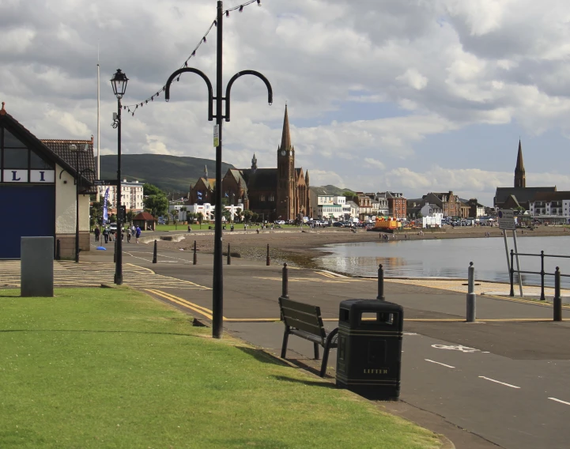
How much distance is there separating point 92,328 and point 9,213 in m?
26.8

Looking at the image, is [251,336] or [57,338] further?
[251,336]

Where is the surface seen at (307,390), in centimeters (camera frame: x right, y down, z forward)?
(28, 207, 891)

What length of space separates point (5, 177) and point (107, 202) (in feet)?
82.4

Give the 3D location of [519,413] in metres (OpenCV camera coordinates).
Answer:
(2.83, 2.28, 8.63)

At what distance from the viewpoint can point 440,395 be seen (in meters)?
9.60

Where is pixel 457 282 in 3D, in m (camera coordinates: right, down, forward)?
(8.28, 2.79, 34.41)

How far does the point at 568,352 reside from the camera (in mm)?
13250

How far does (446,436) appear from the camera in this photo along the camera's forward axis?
7.48 m

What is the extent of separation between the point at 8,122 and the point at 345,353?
3165cm

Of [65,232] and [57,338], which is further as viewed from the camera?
[65,232]

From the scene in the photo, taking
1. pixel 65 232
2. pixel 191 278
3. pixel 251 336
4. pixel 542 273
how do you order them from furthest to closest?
pixel 65 232
pixel 191 278
pixel 542 273
pixel 251 336

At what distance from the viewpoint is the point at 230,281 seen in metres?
28.1

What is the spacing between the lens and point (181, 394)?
8008mm

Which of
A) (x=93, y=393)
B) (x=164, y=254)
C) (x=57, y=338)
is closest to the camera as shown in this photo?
(x=93, y=393)

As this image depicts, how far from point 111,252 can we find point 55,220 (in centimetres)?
1146

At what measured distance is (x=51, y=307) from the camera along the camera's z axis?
52.1ft

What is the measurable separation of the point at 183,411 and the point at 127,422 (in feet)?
2.32

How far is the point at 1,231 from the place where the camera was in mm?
37188

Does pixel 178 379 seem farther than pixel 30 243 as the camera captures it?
No

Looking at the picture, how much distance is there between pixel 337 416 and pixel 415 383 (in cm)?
310

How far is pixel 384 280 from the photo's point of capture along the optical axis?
110 feet

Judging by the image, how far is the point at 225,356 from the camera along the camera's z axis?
36.0ft
